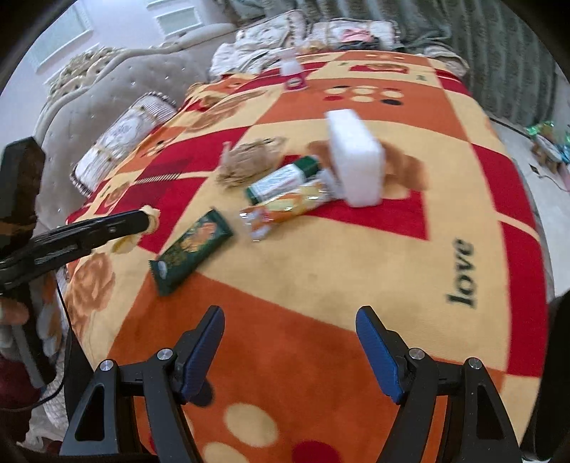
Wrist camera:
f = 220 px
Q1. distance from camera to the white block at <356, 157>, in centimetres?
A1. 14 centimetres.

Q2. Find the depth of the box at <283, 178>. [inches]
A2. 7 inches.

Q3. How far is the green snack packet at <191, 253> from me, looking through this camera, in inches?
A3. 7 inches.

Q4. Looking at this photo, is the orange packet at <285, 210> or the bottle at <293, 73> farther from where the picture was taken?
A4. The bottle.

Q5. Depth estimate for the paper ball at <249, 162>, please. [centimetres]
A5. 22 centimetres.

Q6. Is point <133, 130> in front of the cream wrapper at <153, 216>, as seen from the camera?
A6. No.

